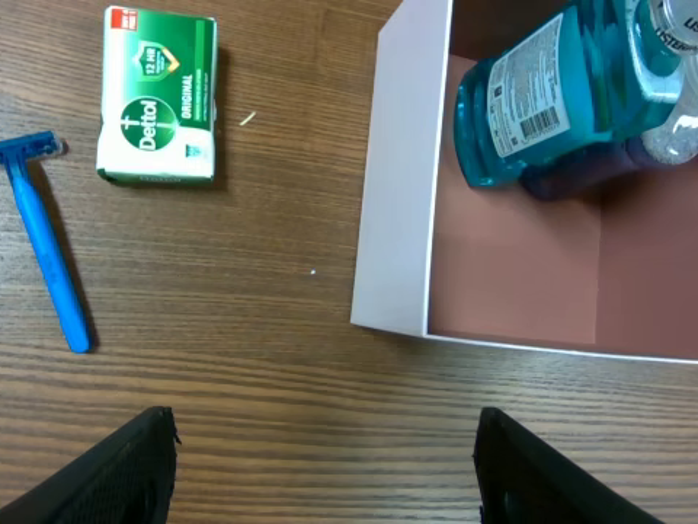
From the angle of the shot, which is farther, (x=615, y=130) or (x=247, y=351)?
(x=247, y=351)

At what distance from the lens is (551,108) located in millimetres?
241

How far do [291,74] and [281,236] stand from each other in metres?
0.10

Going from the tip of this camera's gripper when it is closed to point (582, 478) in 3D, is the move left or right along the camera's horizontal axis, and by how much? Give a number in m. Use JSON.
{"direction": "right", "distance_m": 0.038}

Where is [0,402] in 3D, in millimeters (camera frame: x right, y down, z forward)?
(-175, 70, 226)

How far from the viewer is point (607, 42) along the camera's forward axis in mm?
209

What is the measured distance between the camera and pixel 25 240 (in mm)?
235

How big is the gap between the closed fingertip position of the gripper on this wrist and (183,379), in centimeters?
18.5

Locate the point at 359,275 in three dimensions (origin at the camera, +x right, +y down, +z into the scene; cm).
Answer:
(0.6, 0.8, 28.6)

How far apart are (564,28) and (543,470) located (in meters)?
0.23

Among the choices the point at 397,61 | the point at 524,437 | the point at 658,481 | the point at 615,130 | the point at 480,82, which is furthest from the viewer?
the point at 658,481

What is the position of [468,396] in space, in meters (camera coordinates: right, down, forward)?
(0.078, 0.088, 0.312)

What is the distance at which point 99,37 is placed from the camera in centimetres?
25.4

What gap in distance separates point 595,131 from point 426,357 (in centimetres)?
15.9

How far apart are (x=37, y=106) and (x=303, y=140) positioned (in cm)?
14.5

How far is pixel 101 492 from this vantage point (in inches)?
2.54

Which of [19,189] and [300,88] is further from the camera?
[300,88]

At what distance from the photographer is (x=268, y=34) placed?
0.935ft

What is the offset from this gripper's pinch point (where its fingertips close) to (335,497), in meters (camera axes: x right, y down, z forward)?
(-0.003, 0.105, 0.184)

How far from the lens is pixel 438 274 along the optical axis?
0.31m

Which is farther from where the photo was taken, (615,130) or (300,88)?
(300,88)

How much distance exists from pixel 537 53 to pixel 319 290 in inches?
6.82

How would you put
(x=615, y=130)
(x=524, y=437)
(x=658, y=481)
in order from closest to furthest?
(x=524, y=437), (x=615, y=130), (x=658, y=481)

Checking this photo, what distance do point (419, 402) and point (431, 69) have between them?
0.640 feet

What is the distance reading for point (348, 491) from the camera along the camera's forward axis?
28.2cm

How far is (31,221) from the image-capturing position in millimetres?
222

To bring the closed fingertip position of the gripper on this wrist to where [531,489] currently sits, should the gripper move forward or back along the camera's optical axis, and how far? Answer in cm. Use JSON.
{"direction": "back", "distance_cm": 2.4}
